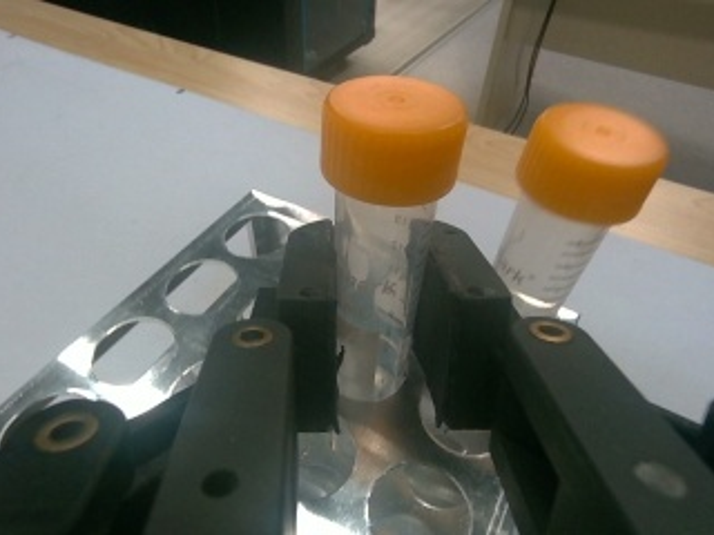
Based on this photo, what's the distance between the spot at pixel (478, 34) and the tube at (384, 237)?
[A] 133 centimetres
[B] 466 centimetres
[C] 249 centimetres
Answer: [C] 249 centimetres
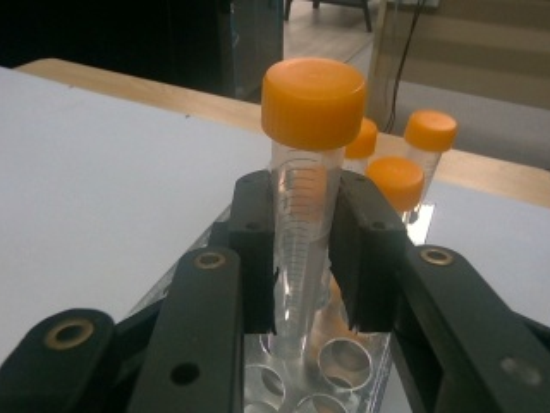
Based on this photo, what's the distance between the metal rack at (339, 367) and the orange cap at (313, 102)?
[A] 22 centimetres
[B] 47 centimetres
[C] 5 centimetres
[D] 11 centimetres
Answer: [D] 11 centimetres
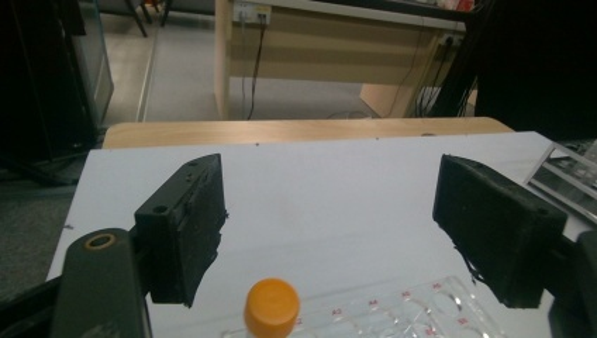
Based on this photo, what's the distance between the spot at pixel (354, 80) and the well plate at (394, 317)?
[A] 610 centimetres
[B] 257 centimetres
[C] 167 centimetres
[D] 396 centimetres
Answer: [C] 167 centimetres
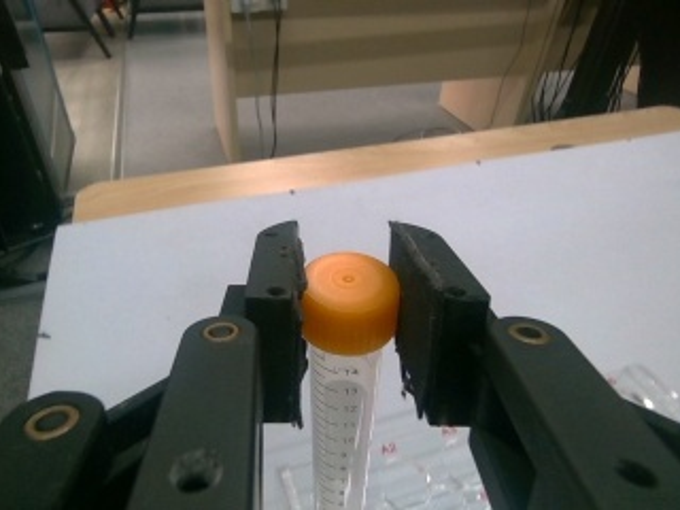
Based on this photo, what's the distance between the orange-capped tube at (349, 351) and the spot at pixel (58, 26)?
[A] 354 centimetres
[B] 1203 centimetres
[C] 800 centimetres
[D] 533 centimetres
Answer: [A] 354 centimetres
